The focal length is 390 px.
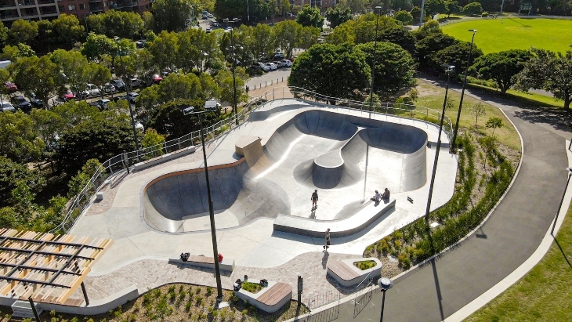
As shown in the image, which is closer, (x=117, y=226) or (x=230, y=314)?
(x=230, y=314)

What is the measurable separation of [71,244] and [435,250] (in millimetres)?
18693

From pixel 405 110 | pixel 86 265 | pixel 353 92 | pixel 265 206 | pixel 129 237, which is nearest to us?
pixel 86 265

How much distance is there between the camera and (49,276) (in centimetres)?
1634

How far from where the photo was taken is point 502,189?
27.8 metres

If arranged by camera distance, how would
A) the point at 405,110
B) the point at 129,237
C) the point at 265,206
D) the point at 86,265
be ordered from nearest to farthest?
the point at 86,265 < the point at 129,237 < the point at 265,206 < the point at 405,110

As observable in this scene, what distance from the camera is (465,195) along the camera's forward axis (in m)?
26.7

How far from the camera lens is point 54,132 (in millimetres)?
39438

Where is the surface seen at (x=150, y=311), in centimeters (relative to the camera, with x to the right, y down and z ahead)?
(-626, 692, 1784)

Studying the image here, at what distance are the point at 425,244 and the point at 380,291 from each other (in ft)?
14.8

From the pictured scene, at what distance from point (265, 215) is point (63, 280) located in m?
14.7

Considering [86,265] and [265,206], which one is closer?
[86,265]

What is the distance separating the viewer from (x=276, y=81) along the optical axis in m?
68.0

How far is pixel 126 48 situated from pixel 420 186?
61.1m

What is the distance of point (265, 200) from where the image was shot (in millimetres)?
29938

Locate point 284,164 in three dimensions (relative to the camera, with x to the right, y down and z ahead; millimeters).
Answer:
(-108, 359, 35500)

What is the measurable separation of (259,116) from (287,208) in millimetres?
14021

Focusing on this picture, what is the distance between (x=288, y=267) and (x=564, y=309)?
529 inches

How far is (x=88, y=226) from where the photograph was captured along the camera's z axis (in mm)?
23766

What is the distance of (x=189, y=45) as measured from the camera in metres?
62.7

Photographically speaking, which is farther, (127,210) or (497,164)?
(497,164)

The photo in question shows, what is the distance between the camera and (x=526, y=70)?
45.4m

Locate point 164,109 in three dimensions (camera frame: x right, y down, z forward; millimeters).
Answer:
(-13040, -5535, 41500)
